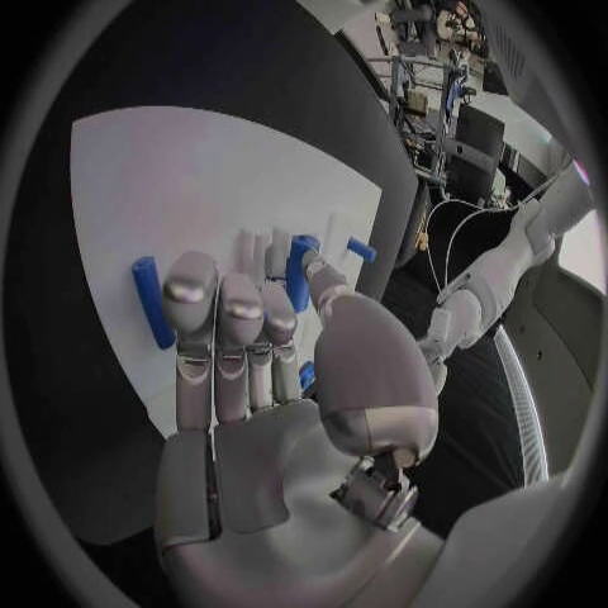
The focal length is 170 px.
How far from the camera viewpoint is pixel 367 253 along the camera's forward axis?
0.731 ft

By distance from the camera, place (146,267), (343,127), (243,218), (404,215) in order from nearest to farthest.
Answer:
(146,267)
(243,218)
(343,127)
(404,215)

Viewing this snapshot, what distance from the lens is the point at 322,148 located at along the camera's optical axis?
147 mm

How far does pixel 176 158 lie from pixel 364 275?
399 mm

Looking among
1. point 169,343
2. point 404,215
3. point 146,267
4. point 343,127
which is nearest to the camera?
point 146,267

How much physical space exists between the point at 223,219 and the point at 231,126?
54 mm

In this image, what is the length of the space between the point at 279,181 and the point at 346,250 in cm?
15.8

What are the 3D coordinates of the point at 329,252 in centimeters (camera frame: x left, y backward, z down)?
(-4.2, -22.3, -5.5)

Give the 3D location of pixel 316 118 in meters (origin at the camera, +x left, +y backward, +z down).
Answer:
(-0.016, -0.125, -0.141)

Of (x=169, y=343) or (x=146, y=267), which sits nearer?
(x=146, y=267)

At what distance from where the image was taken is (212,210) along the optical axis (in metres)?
0.10

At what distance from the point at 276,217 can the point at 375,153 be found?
0.21m

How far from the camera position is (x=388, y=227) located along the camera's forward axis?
0.40 metres

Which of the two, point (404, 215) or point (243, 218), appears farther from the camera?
point (404, 215)

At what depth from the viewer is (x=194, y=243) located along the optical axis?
0.10 meters

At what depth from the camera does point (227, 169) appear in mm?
97

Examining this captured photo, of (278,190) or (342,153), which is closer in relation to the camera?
(278,190)

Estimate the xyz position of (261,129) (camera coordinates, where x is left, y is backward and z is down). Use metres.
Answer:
(0.028, -0.099, -0.103)

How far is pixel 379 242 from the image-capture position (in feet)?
1.27

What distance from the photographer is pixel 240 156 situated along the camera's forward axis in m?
0.10

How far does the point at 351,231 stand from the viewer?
24.5 cm

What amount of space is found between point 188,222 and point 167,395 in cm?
12.8

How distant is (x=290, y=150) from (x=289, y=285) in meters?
0.10
